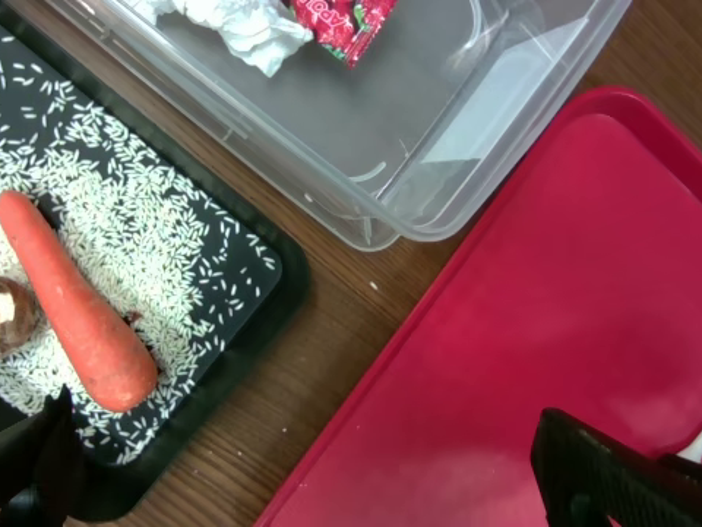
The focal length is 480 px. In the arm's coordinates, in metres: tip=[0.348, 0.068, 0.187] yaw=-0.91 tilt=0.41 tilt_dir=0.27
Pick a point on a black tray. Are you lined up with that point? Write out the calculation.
Black tray: pixel (263, 286)
Spot straight below the gripper: (252, 296)
Offset right in the picture ~ 0.007 m
Offset up in the picture ~ 0.006 m
Picture right, in the arm's axes = (cos(yaw), sin(yaw)) = (cos(-0.91), sin(-0.91)) = (0.614, -0.790)
Picture up, in the arm's axes = (-sin(yaw), cos(yaw)) = (0.790, 0.614)
Move = offset right * picture right + offset up * picture up = 0.007 * (0.614, -0.790) + 0.006 * (0.790, 0.614) = (0.009, -0.002) m
Target = tip + move = (0.348, 0.068) + (0.009, -0.002) = (0.357, 0.066) m
Length of the move = sqrt(0.009**2 + (-0.002)**2) = 0.009 m
Lined up (within 0.02 m)? 0.009 < 0.02, so yes
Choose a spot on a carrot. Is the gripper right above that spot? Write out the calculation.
Carrot: pixel (73, 314)
Spot straight below the gripper: (252, 296)
Offset right in the picture ~ -0.093 m
Offset up in the picture ~ -0.004 m
Picture right, in the arm's axes = (cos(yaw), sin(yaw)) = (cos(-0.91), sin(-0.91)) = (0.614, -0.790)
Picture up, in the arm's axes = (-sin(yaw), cos(yaw)) = (0.790, 0.614)
Move = offset right * picture right + offset up * picture up = -0.093 * (0.614, -0.790) + (-0.004) * (0.790, 0.614) = (-0.060, 0.071) m
Target = tip + move = (0.348, 0.068) + (-0.060, 0.071) = (0.288, 0.139) m
Length of the move = sqrt((-0.060)**2 + 0.071**2) = 0.093 m
Lined up (within 0.02 m)? 0.093 >= 0.02, so no
